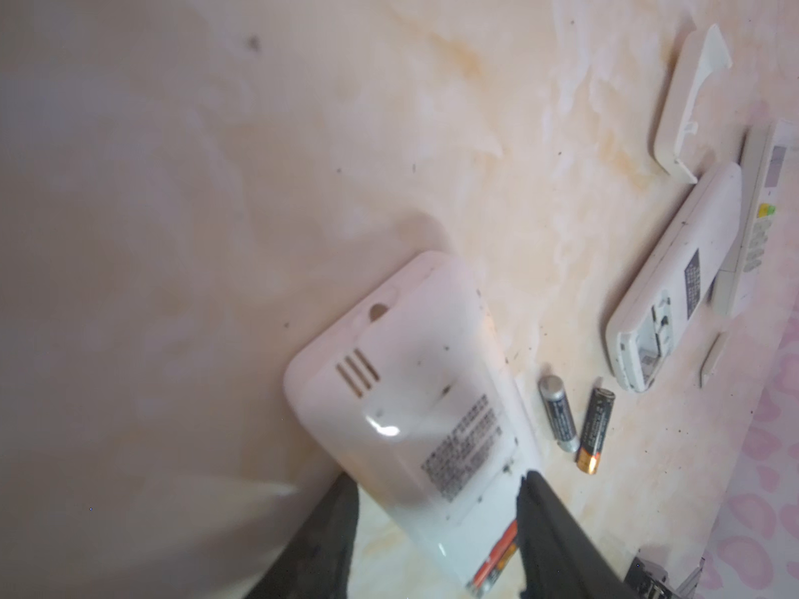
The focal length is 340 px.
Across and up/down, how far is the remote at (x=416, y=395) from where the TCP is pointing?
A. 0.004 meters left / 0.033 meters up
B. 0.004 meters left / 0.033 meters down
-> A
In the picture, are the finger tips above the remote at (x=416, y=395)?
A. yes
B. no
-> B
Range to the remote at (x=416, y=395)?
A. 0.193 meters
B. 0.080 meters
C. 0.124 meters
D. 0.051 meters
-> B
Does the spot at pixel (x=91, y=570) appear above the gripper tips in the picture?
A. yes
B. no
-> B
